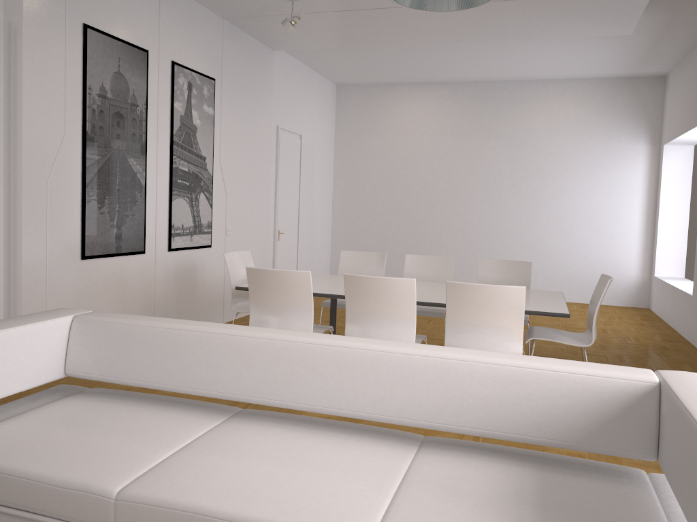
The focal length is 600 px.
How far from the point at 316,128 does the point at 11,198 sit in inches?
241

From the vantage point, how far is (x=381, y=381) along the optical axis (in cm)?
212

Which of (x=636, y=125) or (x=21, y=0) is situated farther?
(x=636, y=125)

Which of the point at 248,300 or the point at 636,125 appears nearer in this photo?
the point at 248,300

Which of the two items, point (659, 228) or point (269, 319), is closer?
point (269, 319)

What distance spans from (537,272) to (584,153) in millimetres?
1994

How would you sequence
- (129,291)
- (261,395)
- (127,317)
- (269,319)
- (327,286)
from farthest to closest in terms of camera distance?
(129,291)
(327,286)
(269,319)
(127,317)
(261,395)

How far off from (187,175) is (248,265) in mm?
1230

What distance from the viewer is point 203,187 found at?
20.4 ft

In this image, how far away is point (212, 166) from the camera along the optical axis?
6.36 meters

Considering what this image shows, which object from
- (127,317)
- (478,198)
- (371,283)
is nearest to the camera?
(127,317)

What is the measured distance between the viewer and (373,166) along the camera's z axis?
10.4m

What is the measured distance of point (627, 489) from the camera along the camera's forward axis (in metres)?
1.85

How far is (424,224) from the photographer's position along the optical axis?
10.2 meters

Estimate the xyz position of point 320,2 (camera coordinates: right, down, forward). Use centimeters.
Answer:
(-27, -237, 582)

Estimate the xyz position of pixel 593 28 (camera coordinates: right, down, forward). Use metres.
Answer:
(2.55, -2.30, 6.29)

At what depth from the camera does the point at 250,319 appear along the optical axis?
4.20 meters

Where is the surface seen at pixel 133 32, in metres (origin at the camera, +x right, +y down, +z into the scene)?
(-1.81, -1.81, 5.06)

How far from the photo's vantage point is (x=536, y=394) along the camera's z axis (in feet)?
6.47

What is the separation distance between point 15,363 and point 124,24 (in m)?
3.56

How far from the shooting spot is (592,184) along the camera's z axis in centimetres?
938

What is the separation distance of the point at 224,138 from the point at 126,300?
2265mm

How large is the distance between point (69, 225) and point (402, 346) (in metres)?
3.29
